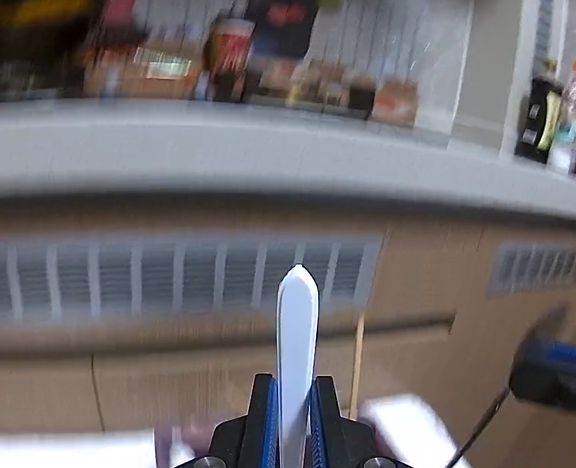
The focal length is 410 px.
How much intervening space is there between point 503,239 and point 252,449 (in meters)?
0.50

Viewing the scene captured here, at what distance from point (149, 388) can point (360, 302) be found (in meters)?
0.24

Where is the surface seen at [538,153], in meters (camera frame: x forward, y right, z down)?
(0.845, 0.593, -0.207)

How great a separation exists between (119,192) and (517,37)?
3.252 feet

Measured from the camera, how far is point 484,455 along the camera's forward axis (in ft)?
2.43

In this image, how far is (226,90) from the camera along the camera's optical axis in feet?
2.05

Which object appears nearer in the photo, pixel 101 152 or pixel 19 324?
pixel 101 152

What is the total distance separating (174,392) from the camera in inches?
15.57

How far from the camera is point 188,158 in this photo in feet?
0.98

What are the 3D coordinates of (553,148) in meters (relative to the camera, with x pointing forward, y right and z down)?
(0.818, 0.623, -0.217)

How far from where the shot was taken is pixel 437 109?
1043mm

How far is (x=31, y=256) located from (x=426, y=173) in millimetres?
363

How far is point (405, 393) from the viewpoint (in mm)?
524

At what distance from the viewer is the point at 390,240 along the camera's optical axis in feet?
1.38

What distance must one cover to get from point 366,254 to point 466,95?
837mm

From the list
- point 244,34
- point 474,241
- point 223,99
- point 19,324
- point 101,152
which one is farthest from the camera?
point 244,34

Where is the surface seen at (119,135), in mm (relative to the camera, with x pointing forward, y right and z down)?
(273, -120, -73)

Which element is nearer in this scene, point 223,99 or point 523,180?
point 523,180

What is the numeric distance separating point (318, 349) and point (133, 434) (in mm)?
228

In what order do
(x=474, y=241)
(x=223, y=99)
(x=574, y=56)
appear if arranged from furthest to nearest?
1. (x=574, y=56)
2. (x=223, y=99)
3. (x=474, y=241)

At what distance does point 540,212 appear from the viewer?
50.1cm

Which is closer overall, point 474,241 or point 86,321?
point 86,321

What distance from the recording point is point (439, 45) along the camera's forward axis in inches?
38.48
